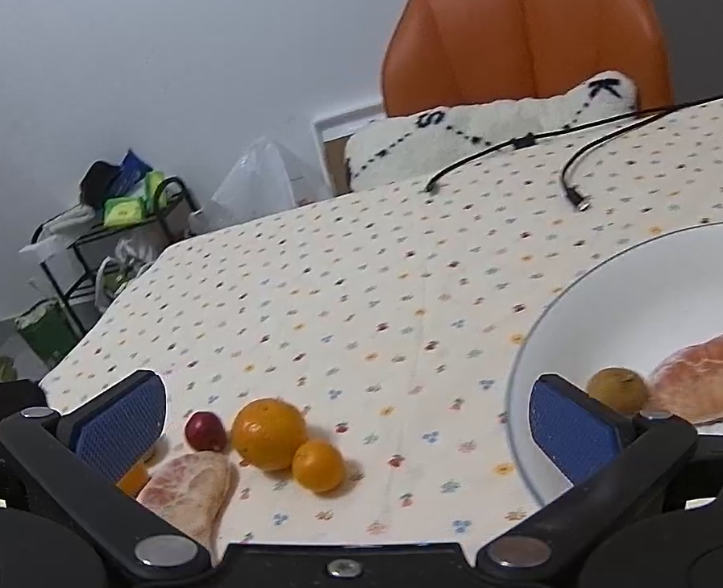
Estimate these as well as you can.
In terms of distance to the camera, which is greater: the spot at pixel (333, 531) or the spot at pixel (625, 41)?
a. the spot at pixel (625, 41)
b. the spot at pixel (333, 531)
a

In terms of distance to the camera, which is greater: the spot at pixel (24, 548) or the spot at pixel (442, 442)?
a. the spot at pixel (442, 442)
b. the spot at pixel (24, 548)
a

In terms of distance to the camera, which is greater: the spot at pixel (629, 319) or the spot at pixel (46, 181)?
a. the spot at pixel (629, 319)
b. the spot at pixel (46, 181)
b

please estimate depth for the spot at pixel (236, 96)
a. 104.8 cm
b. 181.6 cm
b

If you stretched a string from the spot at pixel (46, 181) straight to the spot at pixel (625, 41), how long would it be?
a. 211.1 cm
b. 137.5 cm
a

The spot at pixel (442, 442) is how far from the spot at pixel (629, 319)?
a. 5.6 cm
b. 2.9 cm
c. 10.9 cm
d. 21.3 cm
c

